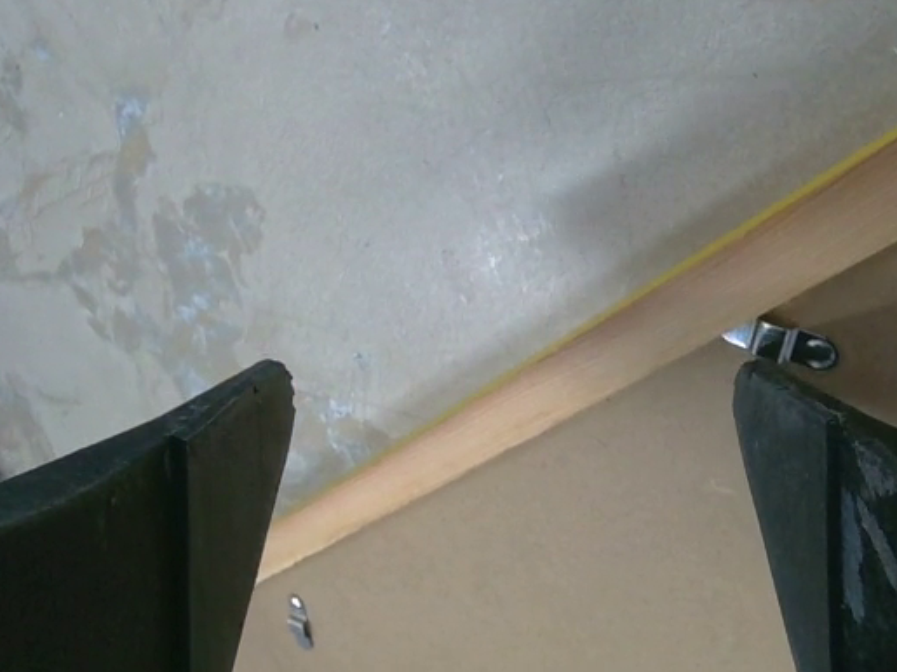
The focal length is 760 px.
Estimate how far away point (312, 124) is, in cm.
20.9
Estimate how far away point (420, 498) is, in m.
0.235
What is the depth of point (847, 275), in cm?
14.5
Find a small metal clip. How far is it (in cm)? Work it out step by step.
Pixel: (775, 342)
Endpoints: (732, 330), (838, 358)
Size in pixels = sqrt((838 - 732)^2 + (358 - 330)^2) = 110 px
Real size: about 2.2 cm
Distance from the camera = focal length * real size / size in pixels = 760 * 2.2 / 110 = 15.2 cm
